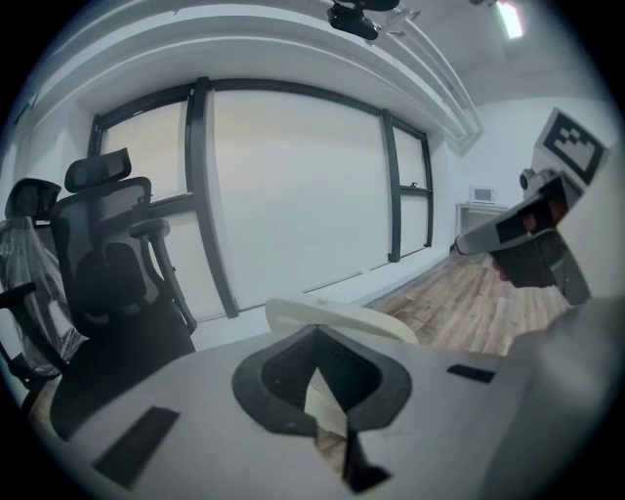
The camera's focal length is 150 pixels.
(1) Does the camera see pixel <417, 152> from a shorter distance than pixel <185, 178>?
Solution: no
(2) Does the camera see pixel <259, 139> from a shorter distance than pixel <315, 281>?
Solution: yes
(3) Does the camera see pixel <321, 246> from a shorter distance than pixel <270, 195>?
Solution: no
